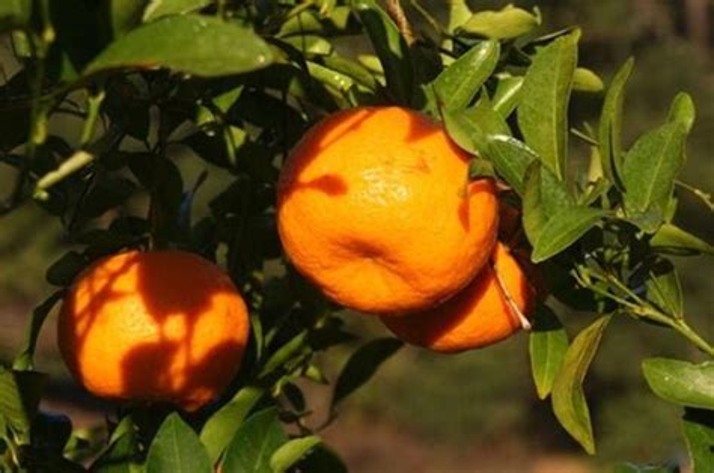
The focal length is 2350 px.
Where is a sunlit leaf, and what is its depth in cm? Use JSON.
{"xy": [549, 101], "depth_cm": 79.6}
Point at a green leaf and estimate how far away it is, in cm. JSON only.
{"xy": [187, 48], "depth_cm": 64.6}
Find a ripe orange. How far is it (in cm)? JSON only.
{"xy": [384, 211], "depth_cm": 76.4}
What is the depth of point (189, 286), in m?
0.822
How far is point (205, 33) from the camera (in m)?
0.645
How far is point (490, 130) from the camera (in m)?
0.784
